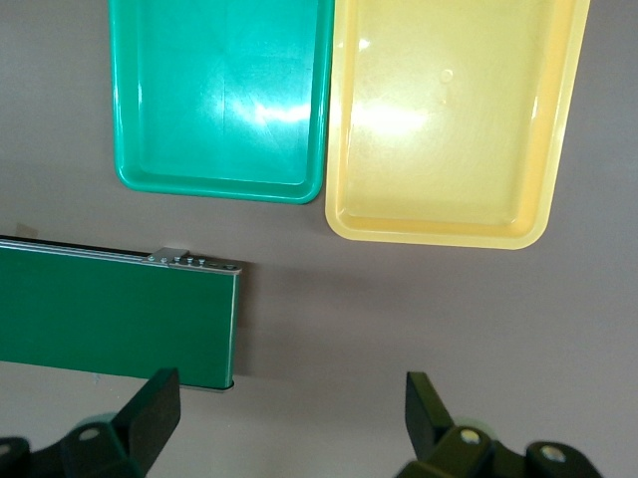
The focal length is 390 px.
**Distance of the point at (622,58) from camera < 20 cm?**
no

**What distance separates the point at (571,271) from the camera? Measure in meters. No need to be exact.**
0.49 m, roughly.

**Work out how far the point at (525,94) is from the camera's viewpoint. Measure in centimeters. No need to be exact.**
Approximately 45 cm.

